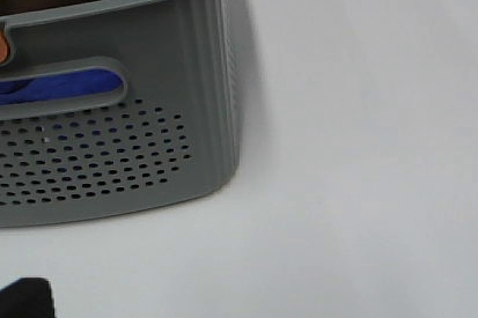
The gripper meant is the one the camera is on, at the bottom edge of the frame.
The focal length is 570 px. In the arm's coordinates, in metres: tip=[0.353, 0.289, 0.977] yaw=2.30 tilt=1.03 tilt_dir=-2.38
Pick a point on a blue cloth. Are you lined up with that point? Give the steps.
Blue cloth: pixel (44, 91)
Spot straight below the gripper: below the picture
Error right in the picture ≈ -0.146 m
Error up in the picture ≈ 0.194 m
Picture right, in the arm's axes = (cos(yaw), sin(yaw)) = (cos(2.30), sin(2.30)) = (-0.666, 0.746)
Picture up, in the arm's axes = (-sin(yaw), cos(yaw)) = (-0.746, -0.666)
Move = error right * picture right + error up * picture up = -0.146 * (-0.666, 0.746) + 0.194 * (-0.746, -0.666) = (-0.047, -0.238) m
New position = tip + move = (0.353, 0.289) + (-0.047, -0.238) = (0.306, 0.051) m
Distance to move = sqrt((-0.047)^2 + (-0.238)^2) = 0.243 m
Lined up (within 0.02 m)? 0.243 >= 0.02, so no
